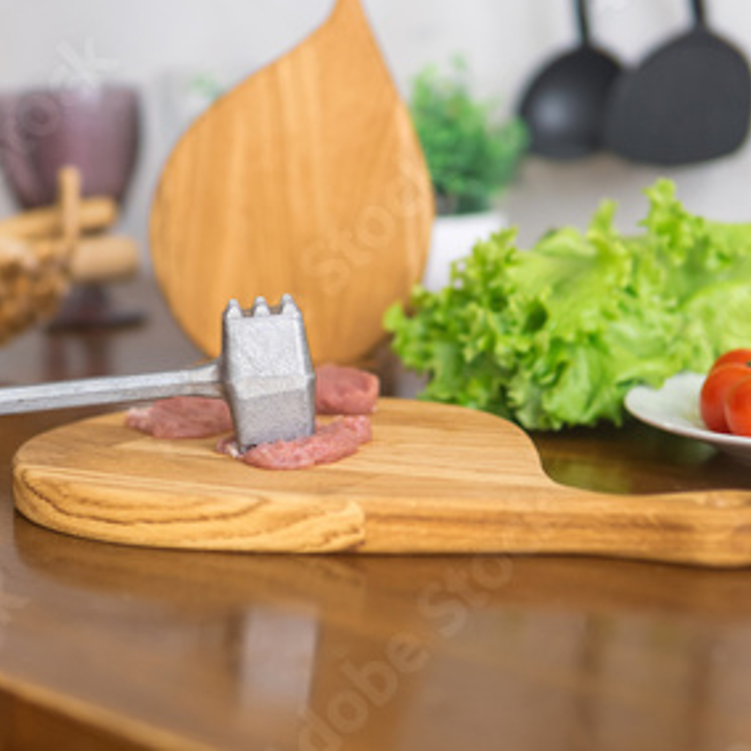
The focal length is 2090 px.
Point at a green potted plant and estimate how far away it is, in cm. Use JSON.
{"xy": [461, 162], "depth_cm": 159.2}
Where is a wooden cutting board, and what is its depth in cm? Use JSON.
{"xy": [374, 495], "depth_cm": 95.7}
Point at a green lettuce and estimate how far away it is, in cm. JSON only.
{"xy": [601, 313], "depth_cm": 116.2}
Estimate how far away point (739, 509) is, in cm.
90.8
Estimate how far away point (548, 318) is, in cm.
115.5
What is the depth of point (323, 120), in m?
1.371
